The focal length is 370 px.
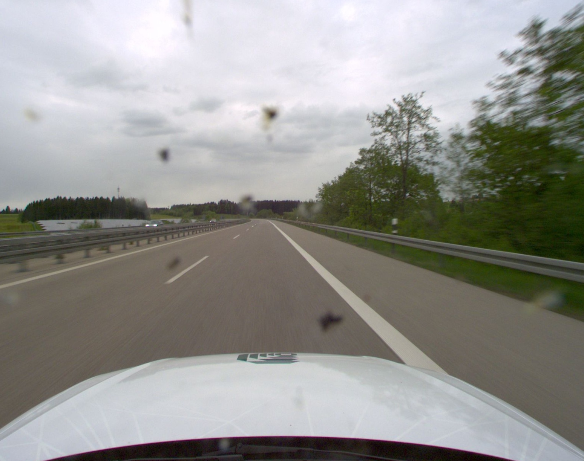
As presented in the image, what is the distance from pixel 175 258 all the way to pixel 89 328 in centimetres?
906

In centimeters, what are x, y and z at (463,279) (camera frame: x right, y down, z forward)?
(401, 112, 910)

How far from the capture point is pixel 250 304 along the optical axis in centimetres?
647

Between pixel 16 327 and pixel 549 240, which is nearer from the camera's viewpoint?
pixel 16 327

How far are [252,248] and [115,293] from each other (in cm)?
1116

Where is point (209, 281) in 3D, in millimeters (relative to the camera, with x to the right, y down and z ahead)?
(-2014, 1199, 8709)

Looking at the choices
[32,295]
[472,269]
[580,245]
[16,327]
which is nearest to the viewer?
[16,327]

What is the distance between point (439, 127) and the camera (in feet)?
105

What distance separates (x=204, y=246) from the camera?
19.3 m

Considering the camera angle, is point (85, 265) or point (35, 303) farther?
point (85, 265)

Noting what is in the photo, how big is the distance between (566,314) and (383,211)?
3405cm

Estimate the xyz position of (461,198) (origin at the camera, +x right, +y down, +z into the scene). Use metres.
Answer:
(7.68, -1.48, 17.50)

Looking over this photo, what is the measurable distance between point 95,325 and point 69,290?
3.03 metres

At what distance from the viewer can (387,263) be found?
11.9 meters

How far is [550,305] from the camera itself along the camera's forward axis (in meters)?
6.62

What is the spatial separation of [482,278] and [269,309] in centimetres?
548

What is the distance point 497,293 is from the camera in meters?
7.55

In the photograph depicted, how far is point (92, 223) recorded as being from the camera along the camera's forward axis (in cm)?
5518

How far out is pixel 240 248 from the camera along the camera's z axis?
713 inches

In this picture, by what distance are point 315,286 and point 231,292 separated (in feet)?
6.13

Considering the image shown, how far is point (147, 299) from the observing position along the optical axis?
22.0 ft

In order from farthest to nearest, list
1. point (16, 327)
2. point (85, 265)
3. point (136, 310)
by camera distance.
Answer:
point (85, 265) → point (136, 310) → point (16, 327)

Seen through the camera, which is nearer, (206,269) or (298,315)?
(298,315)
